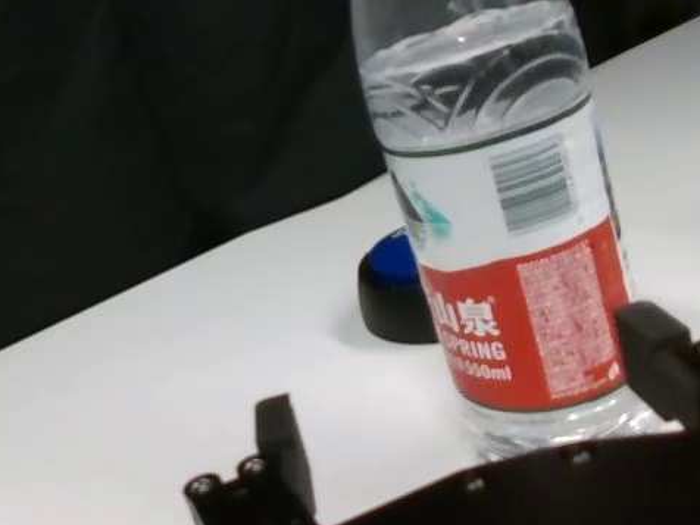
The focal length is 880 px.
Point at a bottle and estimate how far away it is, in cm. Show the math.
Location: (471, 53)
Edges: (387, 161), (592, 121)
Span in the image = √((592 - 387)² + (161 - 121)²) = 209 px
Real span ≈ 5.9 cm
Depth = focal length × real span / span in the image = 880 × 5.9 / 209 = 24.8 cm
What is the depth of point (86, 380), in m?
0.50
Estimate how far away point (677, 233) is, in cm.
43.5
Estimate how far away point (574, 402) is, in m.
0.28
